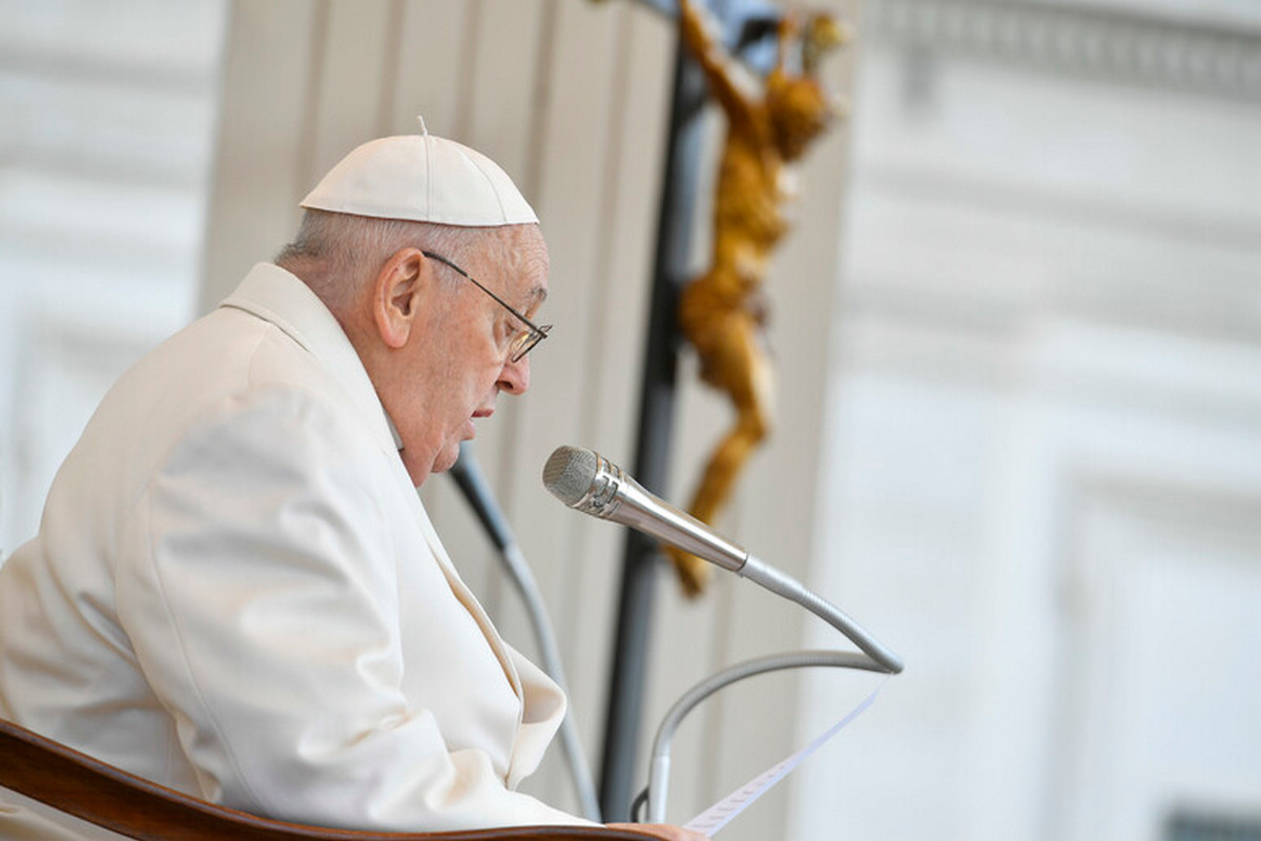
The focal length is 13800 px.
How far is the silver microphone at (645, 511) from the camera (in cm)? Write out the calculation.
Edges: (541, 474), (748, 556)
Actual span across the view ≈ 15.8 cm
Span in pixels = √((748 − 541)² + (556 − 474)²) = 223 px
Depth = focal length × actual span ÷ span in pixels = 13800 × 15.8 ÷ 223 = 977.8 cm
